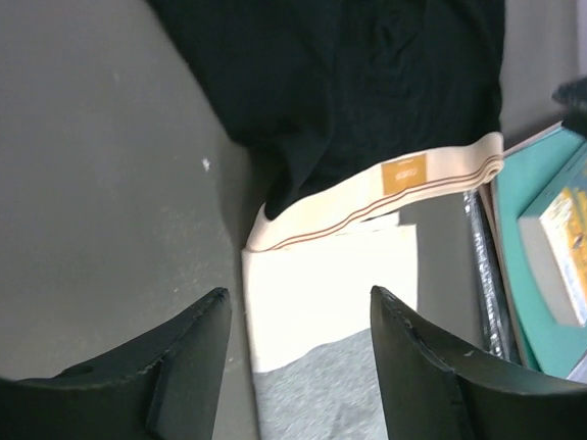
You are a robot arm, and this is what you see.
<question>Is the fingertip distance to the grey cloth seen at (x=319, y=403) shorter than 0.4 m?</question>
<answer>yes</answer>
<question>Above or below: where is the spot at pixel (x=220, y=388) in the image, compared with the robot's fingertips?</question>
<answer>below</answer>
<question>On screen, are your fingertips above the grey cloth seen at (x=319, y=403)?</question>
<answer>yes</answer>
